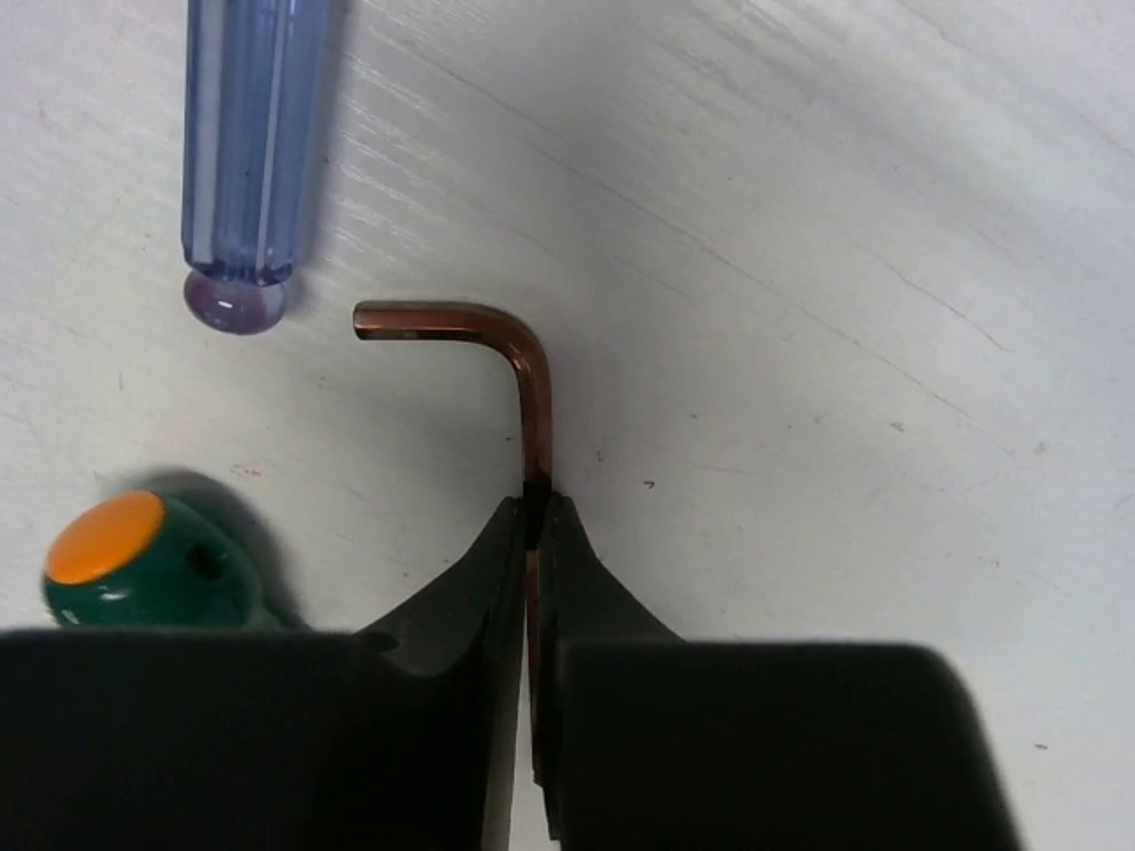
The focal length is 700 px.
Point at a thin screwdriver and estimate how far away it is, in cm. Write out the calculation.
Position in the image: (258, 107)
Endpoints: (185, 163), (305, 167)
Span in pixels = sqrt((305 - 185)^2 + (167 - 163)^2) = 120 px
Actual span: about 1.8 cm
Depth = focal length * actual span / span in pixels = 700 * 1.8 / 120 = 10.5 cm
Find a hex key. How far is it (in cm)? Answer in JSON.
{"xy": [527, 380], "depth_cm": 12.9}
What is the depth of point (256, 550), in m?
0.154
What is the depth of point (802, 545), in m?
0.152
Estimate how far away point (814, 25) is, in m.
0.098
